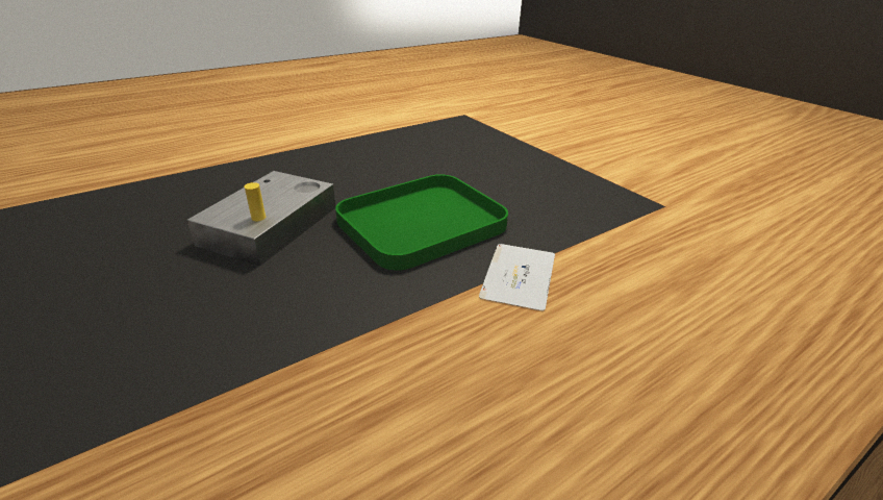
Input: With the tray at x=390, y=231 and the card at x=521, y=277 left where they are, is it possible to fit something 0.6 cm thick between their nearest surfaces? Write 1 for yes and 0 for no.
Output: 1
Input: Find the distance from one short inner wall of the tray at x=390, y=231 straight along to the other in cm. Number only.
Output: 14.2
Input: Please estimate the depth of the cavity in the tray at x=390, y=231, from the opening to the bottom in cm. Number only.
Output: 1.4
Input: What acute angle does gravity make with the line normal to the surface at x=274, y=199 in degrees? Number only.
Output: 0
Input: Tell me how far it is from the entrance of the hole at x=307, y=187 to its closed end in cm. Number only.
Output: 0.4
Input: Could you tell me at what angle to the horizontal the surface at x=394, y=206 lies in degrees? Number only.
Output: 0
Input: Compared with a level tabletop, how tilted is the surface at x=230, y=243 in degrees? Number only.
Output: 90
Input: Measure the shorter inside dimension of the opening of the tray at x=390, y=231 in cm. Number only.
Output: 11.8
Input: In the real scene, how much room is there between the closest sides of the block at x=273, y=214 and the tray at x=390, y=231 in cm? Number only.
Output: 1.4
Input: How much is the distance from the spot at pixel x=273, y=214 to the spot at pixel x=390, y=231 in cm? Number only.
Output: 11.0
